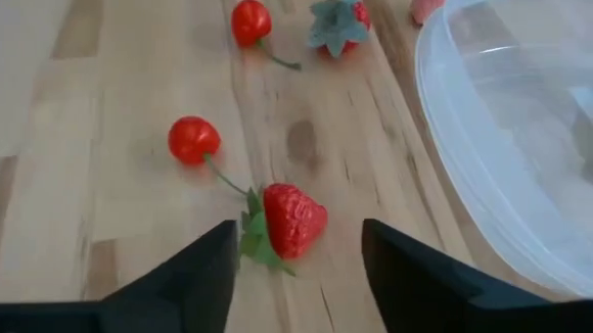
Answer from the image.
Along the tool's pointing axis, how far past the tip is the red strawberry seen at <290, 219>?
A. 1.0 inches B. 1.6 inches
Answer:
A. 1.0 inches
